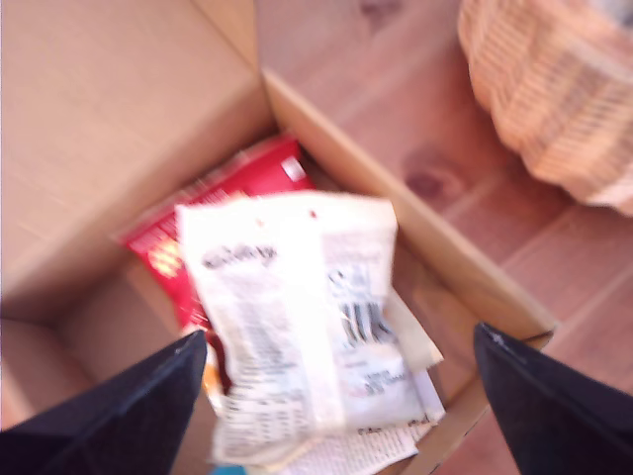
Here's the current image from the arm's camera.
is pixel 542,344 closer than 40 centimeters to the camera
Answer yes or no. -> Yes
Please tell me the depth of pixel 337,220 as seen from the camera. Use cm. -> 24.8 centimeters
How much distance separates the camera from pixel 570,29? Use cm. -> 18.6 centimeters
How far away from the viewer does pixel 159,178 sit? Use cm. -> 24.8 centimeters
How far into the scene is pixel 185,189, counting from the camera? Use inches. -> 10.6 inches
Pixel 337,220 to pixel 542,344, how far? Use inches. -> 4.6 inches
